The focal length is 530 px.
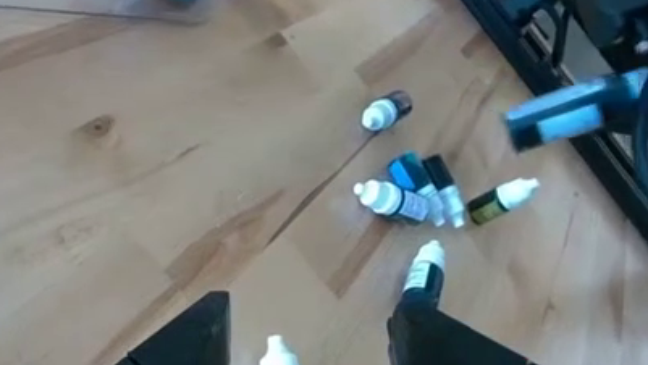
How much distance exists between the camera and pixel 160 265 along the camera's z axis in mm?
213

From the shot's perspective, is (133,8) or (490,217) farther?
(490,217)

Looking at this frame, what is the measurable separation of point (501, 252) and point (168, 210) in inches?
10.44

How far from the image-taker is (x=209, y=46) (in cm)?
31.0

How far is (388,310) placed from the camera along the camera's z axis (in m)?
0.301

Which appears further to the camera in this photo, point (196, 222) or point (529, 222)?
point (529, 222)

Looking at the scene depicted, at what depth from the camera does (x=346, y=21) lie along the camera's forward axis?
451 mm

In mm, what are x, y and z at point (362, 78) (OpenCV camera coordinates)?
(28, -79, 419)

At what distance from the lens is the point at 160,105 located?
0.259m

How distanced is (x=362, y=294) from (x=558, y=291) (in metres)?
0.210

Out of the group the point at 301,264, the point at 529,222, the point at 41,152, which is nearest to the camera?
the point at 41,152

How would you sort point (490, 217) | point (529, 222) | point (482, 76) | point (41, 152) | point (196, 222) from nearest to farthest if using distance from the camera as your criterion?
point (41, 152) → point (196, 222) → point (490, 217) → point (529, 222) → point (482, 76)

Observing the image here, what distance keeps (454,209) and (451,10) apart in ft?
1.042

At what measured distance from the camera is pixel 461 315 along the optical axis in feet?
1.089

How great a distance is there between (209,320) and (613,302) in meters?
0.487

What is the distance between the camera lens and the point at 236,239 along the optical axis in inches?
9.81

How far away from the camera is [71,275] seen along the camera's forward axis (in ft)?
0.603

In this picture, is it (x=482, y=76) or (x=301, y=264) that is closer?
(x=301, y=264)

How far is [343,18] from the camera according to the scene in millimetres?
450

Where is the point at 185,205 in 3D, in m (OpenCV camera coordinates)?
(-0.065, 0.011, 0.238)

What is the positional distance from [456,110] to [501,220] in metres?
0.116

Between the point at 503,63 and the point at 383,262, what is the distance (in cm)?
36.1

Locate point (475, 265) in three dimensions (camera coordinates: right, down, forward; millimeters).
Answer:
(104, 58, 371)
